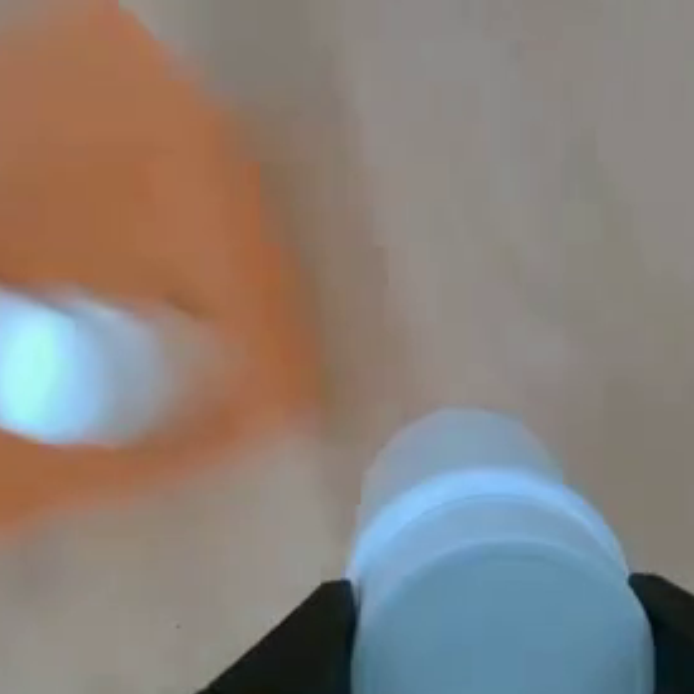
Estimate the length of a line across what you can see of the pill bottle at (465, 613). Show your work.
Physical span ≈ 3.2 cm
Opposite edges: (356, 618), (641, 606)
Apparent span = sqrt((641 - 356)^2 + (618 - 606)^2) = 285 px
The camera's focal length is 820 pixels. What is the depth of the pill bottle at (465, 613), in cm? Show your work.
Depth = focal length * physical span / apparent span = 820 * 3.2 / 285 = 9.2 cm
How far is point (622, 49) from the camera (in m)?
0.214
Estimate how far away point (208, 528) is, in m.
0.270
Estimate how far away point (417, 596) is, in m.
0.091
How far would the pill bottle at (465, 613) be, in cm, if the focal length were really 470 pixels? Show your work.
Depth = focal length * physical span / apparent span = 470 * 3.2 / 285 = 5.3 cm
